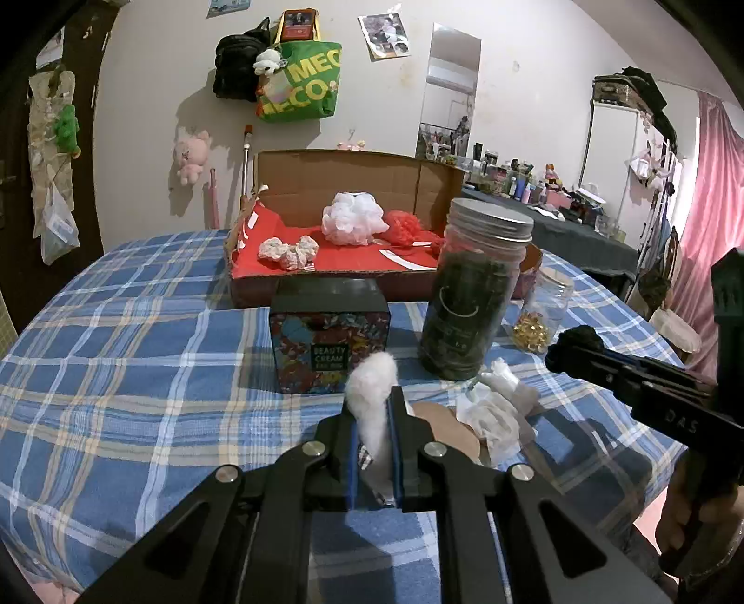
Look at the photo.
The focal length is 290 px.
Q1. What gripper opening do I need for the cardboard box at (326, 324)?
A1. 67 millimeters.

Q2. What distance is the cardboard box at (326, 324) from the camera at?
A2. 155 millimeters.

